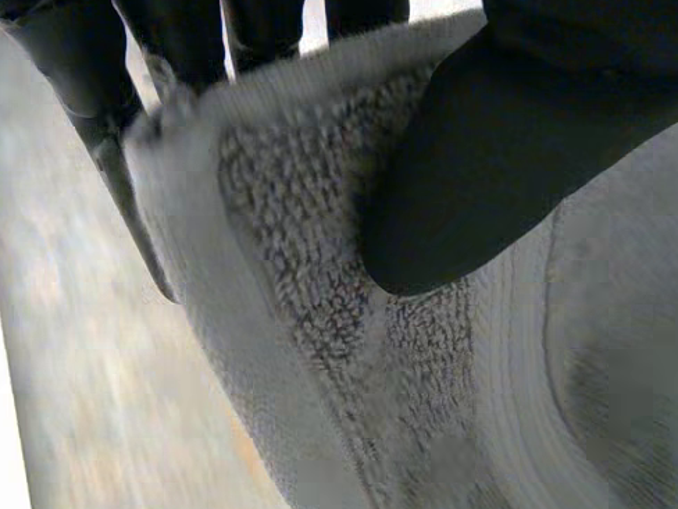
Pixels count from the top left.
Input: Which of these two is further from the camera: pixel (111, 405), pixel (46, 285)?
Output: pixel (46, 285)
Input: i need the depth for pixel (13, 429)
No need to be exact.
Output: 62 centimetres
Input: closer to camera: pixel (218, 454) or pixel (27, 93)?
Output: pixel (218, 454)
Input: What distance separates pixel (71, 426) from the camera? No need to be exact.
Output: 58 centimetres
Input: Tell me how far into the scene pixel (92, 331) sits, measured from the camera. No need to be exact.
Output: 64 centimetres
